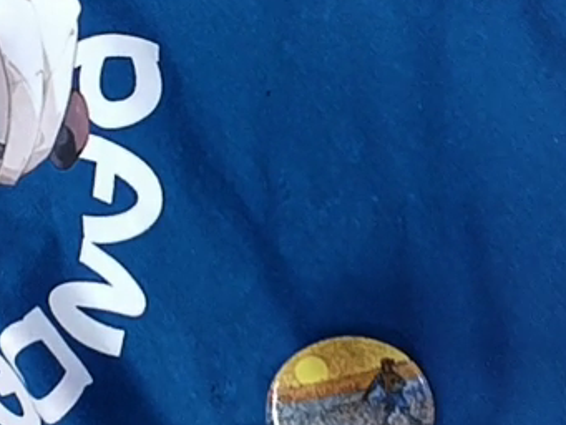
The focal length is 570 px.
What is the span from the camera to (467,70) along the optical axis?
0.146m

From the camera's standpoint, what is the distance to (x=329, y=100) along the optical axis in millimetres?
150

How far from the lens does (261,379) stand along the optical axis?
148 mm

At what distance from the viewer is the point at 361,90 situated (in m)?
0.149

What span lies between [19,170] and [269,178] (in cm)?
7.7

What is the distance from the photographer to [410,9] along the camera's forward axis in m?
0.149

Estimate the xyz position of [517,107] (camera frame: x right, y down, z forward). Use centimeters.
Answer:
(6.4, -2.9, 14.4)

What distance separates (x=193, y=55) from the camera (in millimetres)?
154

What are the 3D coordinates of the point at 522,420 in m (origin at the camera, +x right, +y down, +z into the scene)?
(0.064, 0.058, 0.138)

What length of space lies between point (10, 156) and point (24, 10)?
0.047 metres

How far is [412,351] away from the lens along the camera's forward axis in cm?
14.3

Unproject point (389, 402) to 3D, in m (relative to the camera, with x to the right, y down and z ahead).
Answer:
(0.027, 0.050, 0.142)

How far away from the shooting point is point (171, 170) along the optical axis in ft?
0.499

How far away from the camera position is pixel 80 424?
14.6 centimetres

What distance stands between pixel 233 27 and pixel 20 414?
5.17 inches

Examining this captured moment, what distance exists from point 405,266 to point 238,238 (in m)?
0.045

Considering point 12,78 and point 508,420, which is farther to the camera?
point 12,78

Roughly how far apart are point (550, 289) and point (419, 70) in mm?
70
